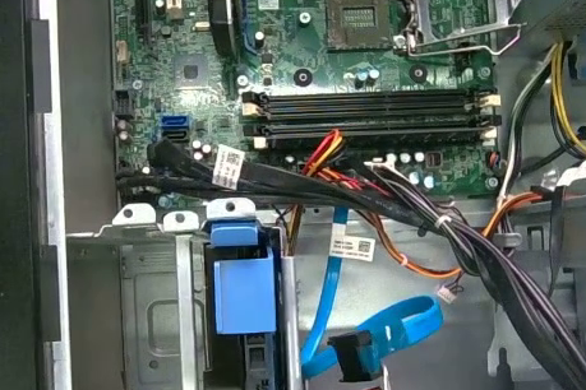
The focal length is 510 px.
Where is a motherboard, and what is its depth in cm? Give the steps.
Position in the image: (266, 36)
Endpoints: (114, 59), (493, 59)
Size in pixels = 493 - 114 = 379 px
True size ≈ 24.3 cm
Distance = focal length · true size / size in pixels = 510 · 24.3 / 379 = 32.7 cm
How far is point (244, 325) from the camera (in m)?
0.180
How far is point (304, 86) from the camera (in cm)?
32.5
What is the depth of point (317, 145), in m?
0.313
